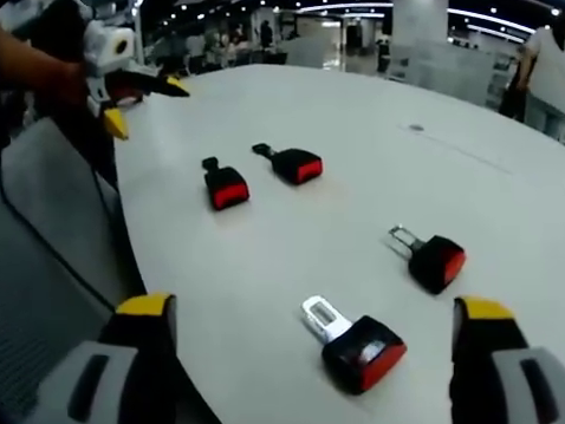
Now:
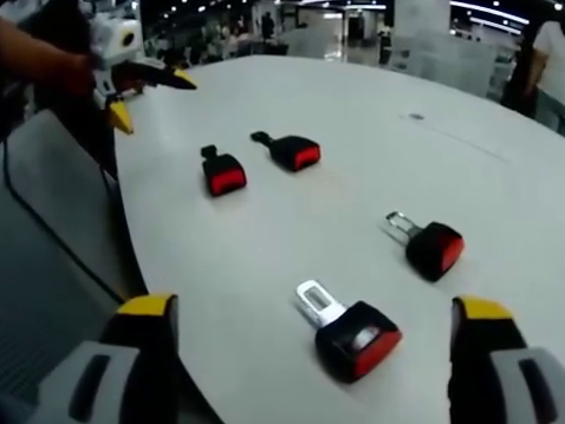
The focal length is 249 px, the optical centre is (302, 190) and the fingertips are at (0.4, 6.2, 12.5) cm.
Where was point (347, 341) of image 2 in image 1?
[353, 355]
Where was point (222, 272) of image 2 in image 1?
[227, 287]
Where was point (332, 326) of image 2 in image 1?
[339, 341]
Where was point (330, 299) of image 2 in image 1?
[336, 314]
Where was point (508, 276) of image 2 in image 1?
[509, 287]
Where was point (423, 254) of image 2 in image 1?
[426, 268]
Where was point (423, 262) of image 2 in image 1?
[426, 276]
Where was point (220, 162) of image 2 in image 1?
[222, 175]
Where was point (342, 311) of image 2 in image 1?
[348, 325]
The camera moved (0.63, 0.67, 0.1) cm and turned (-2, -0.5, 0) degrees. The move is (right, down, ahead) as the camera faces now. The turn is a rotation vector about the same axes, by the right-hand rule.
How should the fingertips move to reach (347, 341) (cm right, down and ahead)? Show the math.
Match in image 1: (353, 355)
Lens distortion: too large to triangulate
Depth by eye ~ 13.9 cm
Right of the camera ~ 2.9 cm
Down from the camera ~ 9.8 cm
Offset = (right, down, depth) - fingertips = (2.9, 9.8, 13.9) - (0.4, 6.2, 12.5) = (2.5, 3.6, 1.4) cm
Between the fingers? no
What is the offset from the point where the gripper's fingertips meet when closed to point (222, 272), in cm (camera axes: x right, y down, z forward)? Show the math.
Match in image 1: (227, 287)
Lens distortion: small
With the camera's turn undone = (227, 287) rotated by (2, 0.5, 0) degrees = (230, 277)
Disparity in x = 230 - 222 = 8 px, too small to triangulate
Depth by eye ~ 21.9 cm
Right of the camera ~ -7.6 cm
Down from the camera ~ 7.7 cm
Offset = (right, down, depth) - fingertips = (-7.6, 7.7, 21.9) - (0.4, 6.2, 12.5) = (-8.0, 1.5, 9.4) cm
Between the fingers? no
